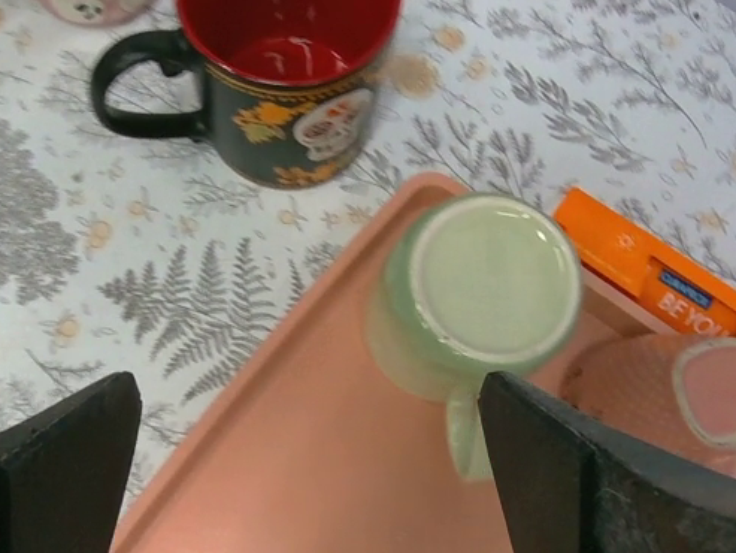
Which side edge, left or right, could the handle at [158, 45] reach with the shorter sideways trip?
left
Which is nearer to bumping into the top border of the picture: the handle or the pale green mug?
the handle
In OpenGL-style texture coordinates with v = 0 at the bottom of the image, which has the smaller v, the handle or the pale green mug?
the pale green mug
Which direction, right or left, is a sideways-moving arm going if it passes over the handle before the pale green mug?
right
